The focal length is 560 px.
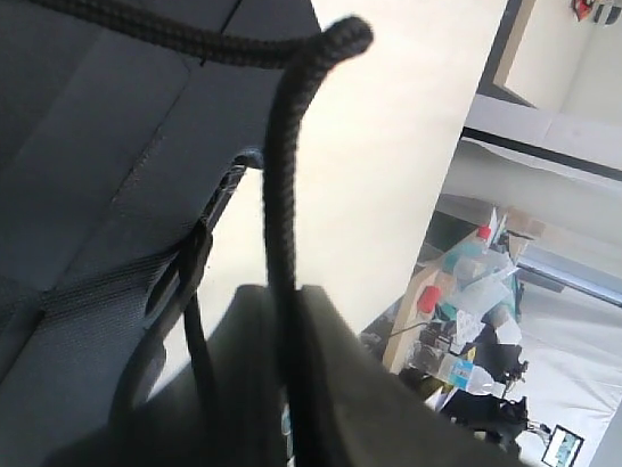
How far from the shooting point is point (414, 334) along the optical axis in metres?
1.451

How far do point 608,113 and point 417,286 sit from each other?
1.462 meters

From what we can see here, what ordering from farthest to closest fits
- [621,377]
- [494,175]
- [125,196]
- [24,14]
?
[621,377] → [494,175] → [125,196] → [24,14]

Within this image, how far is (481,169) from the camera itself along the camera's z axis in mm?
2526

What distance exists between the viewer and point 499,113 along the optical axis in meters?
1.067

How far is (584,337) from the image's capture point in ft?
13.209

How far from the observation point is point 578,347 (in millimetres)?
4057

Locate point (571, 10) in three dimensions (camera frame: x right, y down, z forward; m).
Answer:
(0.670, -0.575, 1.459)

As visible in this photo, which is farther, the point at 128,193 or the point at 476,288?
the point at 476,288

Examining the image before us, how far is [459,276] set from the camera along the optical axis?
4.675ft

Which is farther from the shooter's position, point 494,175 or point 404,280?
point 494,175

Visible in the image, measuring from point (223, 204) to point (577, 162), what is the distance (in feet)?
2.852

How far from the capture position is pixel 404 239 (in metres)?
0.885

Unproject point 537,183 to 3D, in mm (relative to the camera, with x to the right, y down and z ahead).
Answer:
(956, -212, 2426)

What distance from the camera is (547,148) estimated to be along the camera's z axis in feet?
3.375

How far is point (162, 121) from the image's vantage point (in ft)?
0.704

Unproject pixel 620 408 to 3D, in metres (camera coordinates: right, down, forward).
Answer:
(2.035, 1.147, 3.893)

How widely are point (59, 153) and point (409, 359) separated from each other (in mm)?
1423

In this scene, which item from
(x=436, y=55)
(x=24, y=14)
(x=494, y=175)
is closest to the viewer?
(x=24, y=14)

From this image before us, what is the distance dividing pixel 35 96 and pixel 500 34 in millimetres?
1085

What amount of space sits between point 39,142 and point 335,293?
0.538 meters

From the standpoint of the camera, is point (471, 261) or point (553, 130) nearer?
point (553, 130)
